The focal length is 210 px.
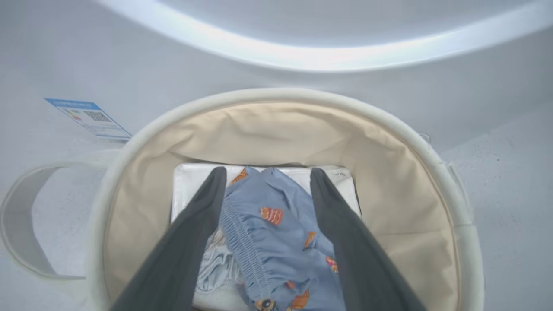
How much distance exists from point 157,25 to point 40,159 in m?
0.433

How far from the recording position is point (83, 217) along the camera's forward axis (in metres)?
0.346

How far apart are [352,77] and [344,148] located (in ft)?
0.241

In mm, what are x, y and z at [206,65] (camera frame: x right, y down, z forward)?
(-60, -74, 181)

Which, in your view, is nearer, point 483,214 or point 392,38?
point 392,38

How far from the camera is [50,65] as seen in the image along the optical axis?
6.82 inches

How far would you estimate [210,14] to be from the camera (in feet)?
0.478

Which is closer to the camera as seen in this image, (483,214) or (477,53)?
(477,53)

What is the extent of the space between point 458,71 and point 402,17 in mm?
75

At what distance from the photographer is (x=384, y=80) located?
18.8 centimetres

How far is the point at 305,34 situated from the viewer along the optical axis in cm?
15.7

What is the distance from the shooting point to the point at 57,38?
14.5 cm

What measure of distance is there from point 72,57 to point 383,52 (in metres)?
0.250

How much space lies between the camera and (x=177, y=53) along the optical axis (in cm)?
17.0

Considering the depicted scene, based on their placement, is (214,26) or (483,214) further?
(483,214)

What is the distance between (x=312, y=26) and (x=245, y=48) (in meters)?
0.055

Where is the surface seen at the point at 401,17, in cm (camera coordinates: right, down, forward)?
(8.4, -9.1, 13.9)

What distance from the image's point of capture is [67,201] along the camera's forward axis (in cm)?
35.4

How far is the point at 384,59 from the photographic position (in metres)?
0.171

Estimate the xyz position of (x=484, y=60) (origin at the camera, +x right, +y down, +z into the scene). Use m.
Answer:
(0.161, -0.071, 0.156)

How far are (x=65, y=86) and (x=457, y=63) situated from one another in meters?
0.357
